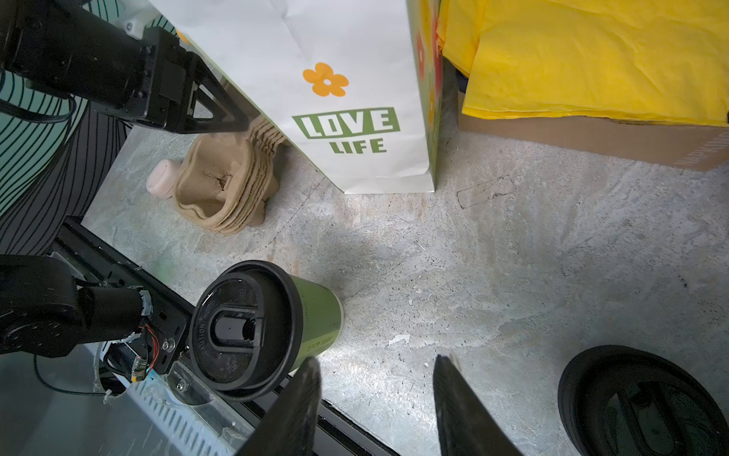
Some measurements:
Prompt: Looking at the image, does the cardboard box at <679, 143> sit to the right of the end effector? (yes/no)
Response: yes

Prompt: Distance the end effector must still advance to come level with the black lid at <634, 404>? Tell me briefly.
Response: The black lid at <634, 404>: 3.8 cm.

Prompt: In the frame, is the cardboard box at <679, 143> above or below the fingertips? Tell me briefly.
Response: The cardboard box at <679, 143> appears above the fingertips in the frame.

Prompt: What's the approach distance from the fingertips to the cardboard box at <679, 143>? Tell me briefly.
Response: Estimated 14.0 cm.

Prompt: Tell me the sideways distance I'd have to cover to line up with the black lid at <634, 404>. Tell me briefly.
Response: 17.3 cm right or so.

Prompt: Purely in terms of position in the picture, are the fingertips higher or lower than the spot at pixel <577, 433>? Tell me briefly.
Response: The fingertips are higher in the picture.

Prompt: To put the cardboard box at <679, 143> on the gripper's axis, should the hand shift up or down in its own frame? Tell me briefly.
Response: The gripper should go up.

